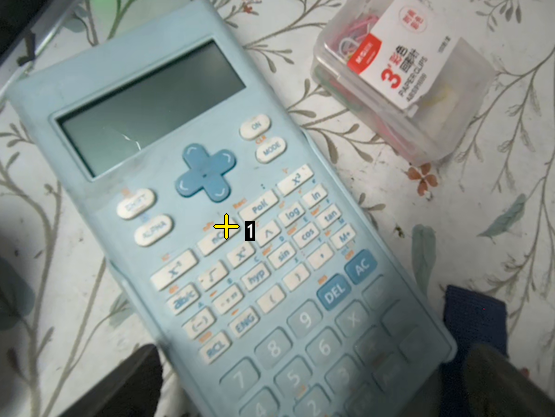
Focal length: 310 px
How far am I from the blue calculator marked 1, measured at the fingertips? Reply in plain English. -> About 0.049 m straight-line.
